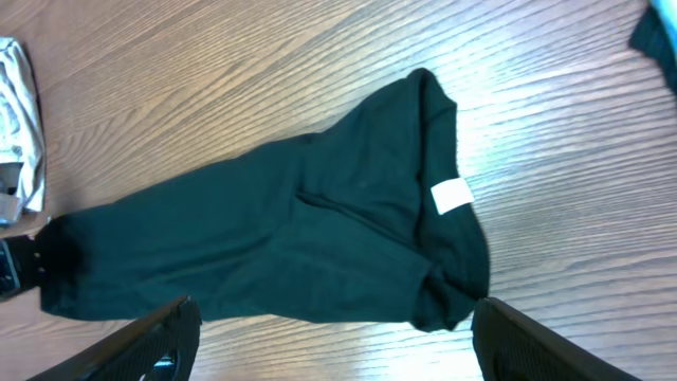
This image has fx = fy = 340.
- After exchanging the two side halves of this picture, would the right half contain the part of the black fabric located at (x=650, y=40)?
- no
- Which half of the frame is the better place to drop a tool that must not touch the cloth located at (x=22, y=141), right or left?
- right
